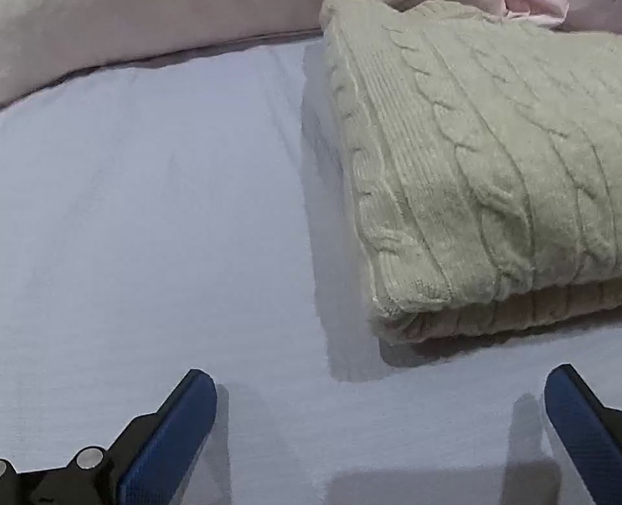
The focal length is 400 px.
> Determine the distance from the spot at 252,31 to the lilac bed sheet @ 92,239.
approx. 15.9 centimetres
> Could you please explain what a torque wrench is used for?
A torque wrench is used to tighten a bolt or nut to a specific torque.
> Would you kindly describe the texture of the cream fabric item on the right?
It has a knitted texture with raised, twisting cables and ribbed lines.
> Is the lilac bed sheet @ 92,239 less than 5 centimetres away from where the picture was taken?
no
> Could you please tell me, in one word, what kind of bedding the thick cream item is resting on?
Sheet
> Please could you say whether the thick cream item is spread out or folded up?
It is folded up into a thick stack.
